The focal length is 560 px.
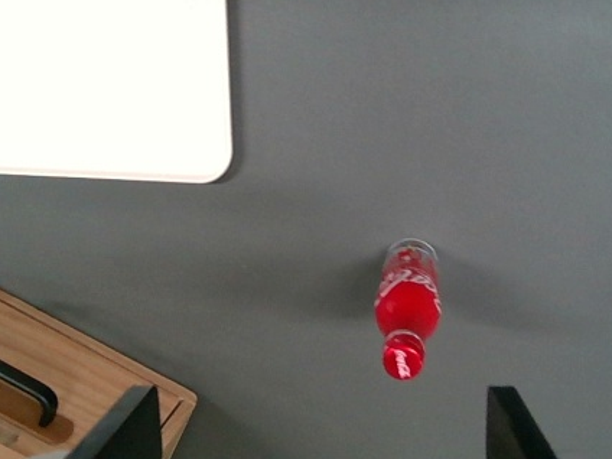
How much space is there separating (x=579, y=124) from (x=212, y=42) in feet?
1.128

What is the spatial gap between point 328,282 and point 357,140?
0.149m

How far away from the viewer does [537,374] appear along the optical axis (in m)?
0.555

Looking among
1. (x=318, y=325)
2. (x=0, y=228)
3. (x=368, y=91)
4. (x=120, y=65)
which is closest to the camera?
(x=368, y=91)

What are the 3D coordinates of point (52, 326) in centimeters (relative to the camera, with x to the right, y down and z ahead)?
(-27.9, 10.7, 64.2)

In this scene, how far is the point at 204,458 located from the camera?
26.49 inches

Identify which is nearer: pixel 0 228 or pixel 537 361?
pixel 537 361

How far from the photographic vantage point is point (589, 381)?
54.6 centimetres

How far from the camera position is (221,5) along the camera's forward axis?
50.8 cm

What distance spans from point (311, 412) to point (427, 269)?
0.242 m

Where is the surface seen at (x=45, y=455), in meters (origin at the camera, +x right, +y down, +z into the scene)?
(-0.221, 0.192, 0.498)

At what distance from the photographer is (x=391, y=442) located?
2.016 feet

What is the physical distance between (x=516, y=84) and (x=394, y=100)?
109mm

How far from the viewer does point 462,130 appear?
1.633 ft

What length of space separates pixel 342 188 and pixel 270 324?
0.555 ft

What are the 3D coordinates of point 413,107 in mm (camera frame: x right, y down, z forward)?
(99, -112, 501)

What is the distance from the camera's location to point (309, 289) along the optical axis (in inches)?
22.76

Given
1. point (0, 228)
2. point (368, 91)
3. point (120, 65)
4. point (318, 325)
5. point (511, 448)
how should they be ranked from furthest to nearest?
point (0, 228), point (318, 325), point (120, 65), point (368, 91), point (511, 448)

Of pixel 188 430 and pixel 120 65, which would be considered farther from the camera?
pixel 188 430

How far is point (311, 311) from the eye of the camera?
23.05 inches

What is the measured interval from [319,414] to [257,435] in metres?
0.080

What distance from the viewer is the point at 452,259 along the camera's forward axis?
537mm

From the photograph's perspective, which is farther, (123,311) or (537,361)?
(123,311)
